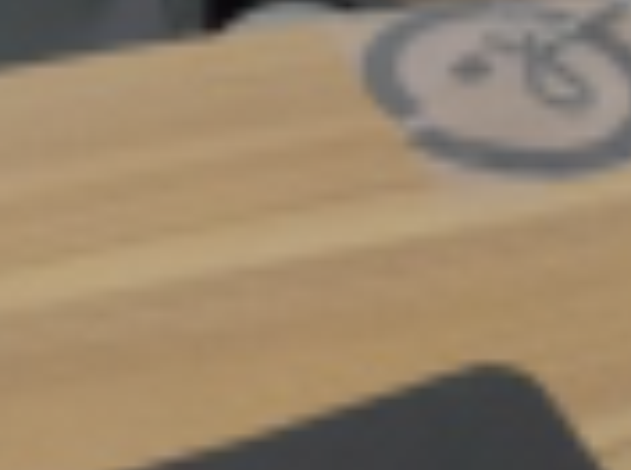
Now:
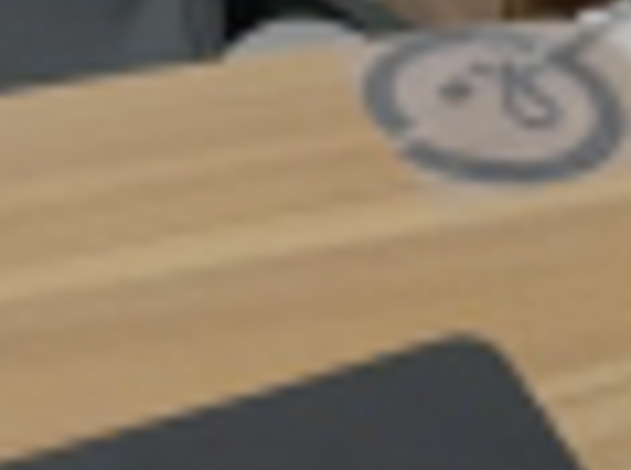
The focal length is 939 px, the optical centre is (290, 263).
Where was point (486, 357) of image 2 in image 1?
[523, 393]
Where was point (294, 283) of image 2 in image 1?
[281, 299]
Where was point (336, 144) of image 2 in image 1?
[332, 131]
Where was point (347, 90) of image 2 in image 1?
[344, 68]
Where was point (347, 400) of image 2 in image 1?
[349, 450]
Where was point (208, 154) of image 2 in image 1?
[179, 145]
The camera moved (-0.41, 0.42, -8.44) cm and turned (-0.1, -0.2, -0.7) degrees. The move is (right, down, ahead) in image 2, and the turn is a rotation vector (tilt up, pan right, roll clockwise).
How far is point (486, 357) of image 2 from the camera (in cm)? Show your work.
Match in image 1: (523, 393)
Lens distortion: too large to triangulate
Estimated depth ≈ 39.9 cm
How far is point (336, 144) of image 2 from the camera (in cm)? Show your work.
Match in image 1: (332, 131)
Lens distortion: small
Without the rotation = (332, 131) rotated by (0.1, 0.2, 0.7) degrees = (337, 130)
Parallax in y = 130 - 144 = -14 px
Pixels from centre = 130 - 263 = -133 px
Depth = (focal length × move down - pixels from centre × move ahead) / parallax = (939 × 0.42 - (-133) × (-8.44)) / (-14) = (394.38 - 1122.52) / (-14) = -728.14 / (-14) = 52.0 cm
